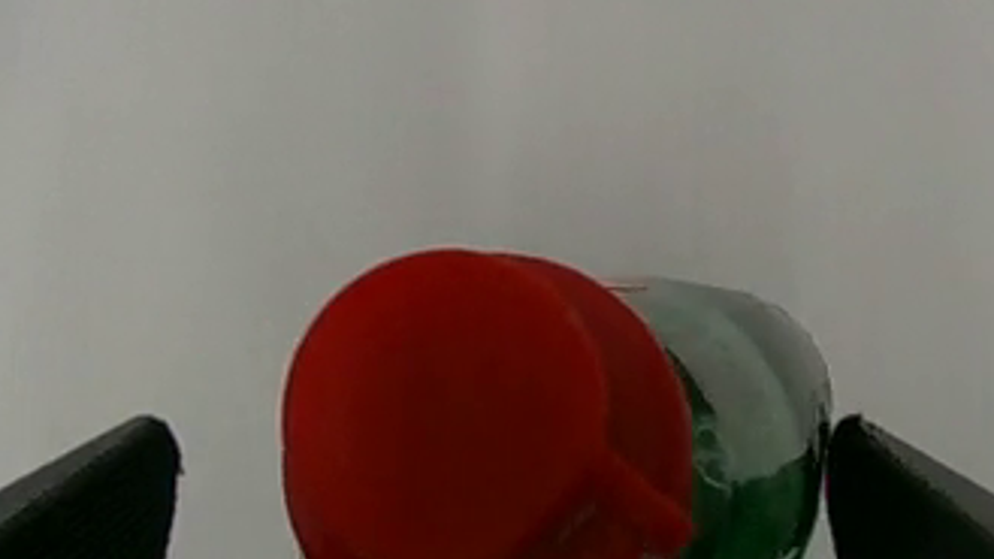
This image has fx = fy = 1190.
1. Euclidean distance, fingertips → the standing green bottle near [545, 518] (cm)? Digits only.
6.8
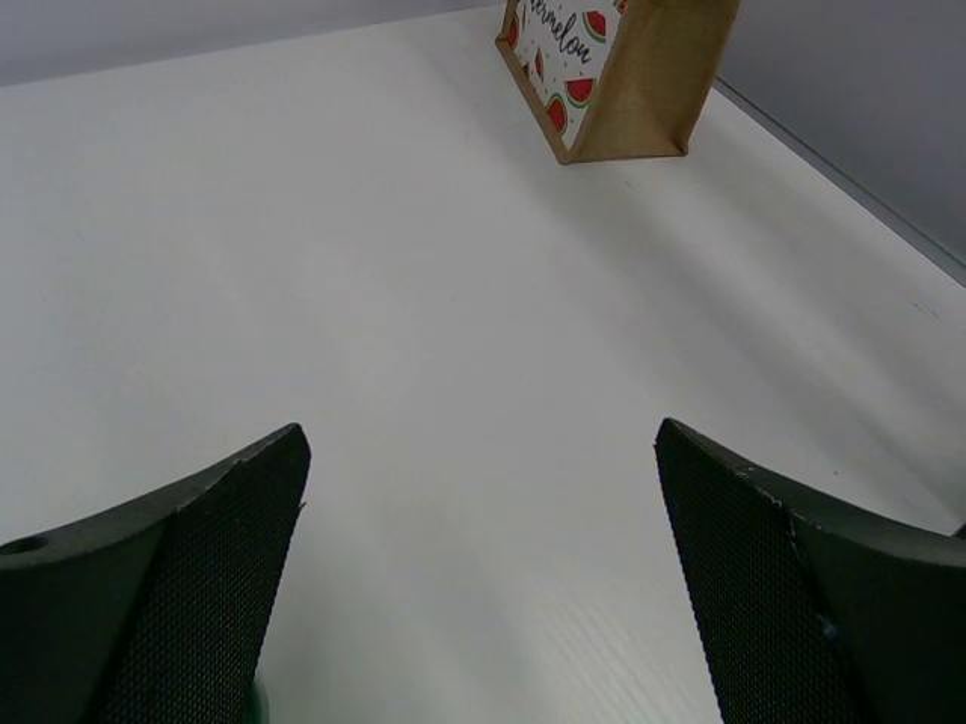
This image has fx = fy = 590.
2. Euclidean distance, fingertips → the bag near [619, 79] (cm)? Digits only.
44.0
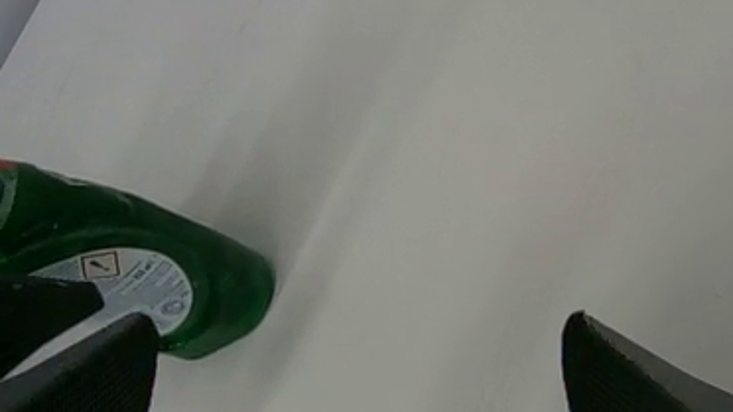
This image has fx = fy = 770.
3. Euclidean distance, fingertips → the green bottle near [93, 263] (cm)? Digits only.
22.1
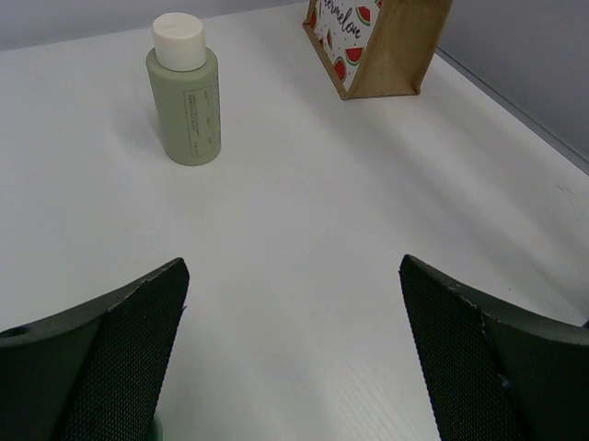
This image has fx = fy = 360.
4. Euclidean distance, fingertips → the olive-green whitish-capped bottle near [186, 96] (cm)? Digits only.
25.6
